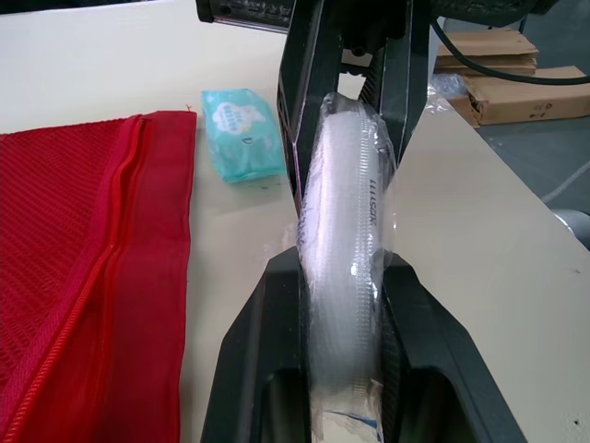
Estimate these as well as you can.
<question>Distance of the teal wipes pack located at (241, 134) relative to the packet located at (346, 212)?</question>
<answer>163 mm</answer>
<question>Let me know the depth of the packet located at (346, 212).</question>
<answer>72 mm</answer>
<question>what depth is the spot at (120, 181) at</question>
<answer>207 mm</answer>
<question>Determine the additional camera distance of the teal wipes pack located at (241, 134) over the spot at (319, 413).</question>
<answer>158 mm</answer>
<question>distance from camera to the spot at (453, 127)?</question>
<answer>256 mm</answer>
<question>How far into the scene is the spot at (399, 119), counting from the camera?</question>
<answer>96 mm</answer>
